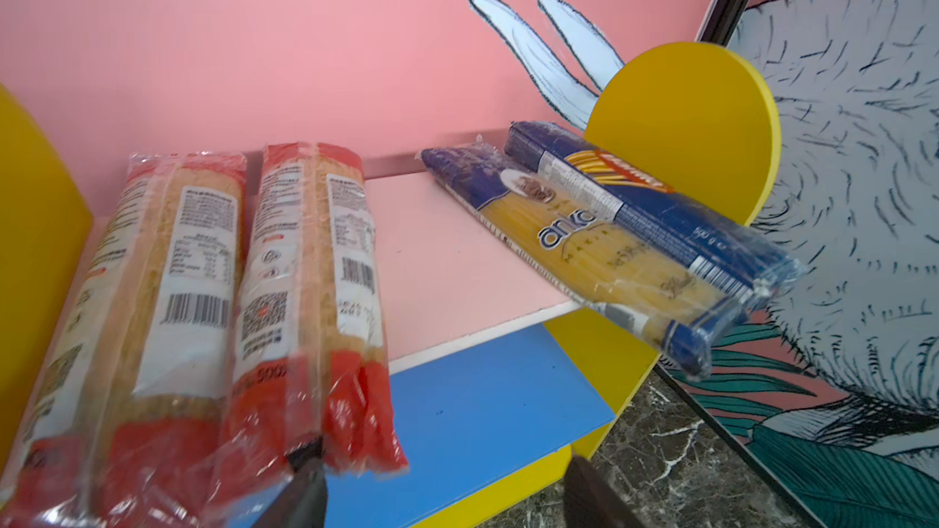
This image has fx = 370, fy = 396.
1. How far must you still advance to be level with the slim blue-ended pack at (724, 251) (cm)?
17.3
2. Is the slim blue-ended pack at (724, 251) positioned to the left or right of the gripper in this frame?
right
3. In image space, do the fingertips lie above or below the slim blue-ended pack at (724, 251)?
below
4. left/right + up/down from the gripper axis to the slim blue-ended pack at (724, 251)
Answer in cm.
19.6 to the right / 2.1 down
